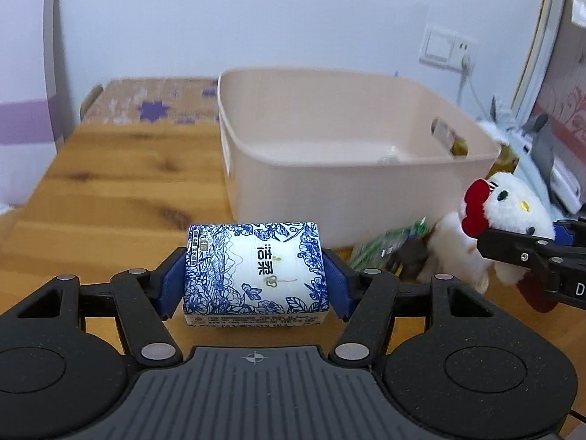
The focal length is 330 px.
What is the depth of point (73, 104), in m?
0.656
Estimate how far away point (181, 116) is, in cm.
51.9
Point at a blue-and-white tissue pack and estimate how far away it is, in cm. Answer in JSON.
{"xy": [257, 272], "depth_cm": 13.4}
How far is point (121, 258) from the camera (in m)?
0.291
